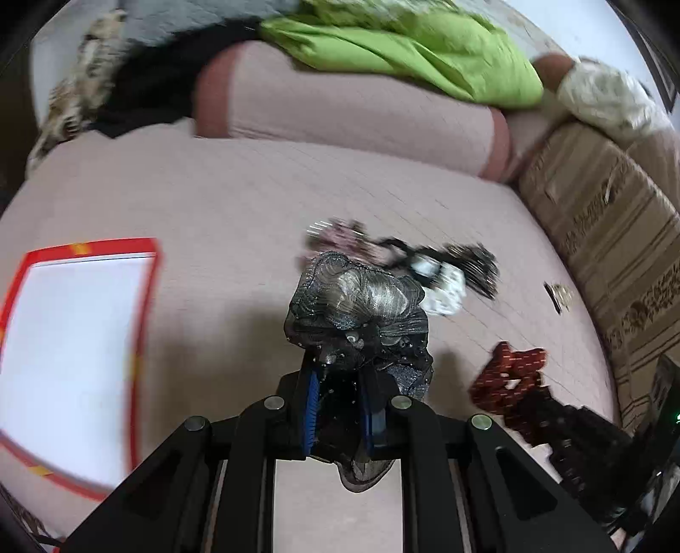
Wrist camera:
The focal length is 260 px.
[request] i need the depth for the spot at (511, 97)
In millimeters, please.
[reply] 439 mm
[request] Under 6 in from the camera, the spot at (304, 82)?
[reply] no
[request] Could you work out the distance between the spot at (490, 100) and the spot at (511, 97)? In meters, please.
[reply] 0.071 m
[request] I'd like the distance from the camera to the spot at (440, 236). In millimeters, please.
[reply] 379 mm
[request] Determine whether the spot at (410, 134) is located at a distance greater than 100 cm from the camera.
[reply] no
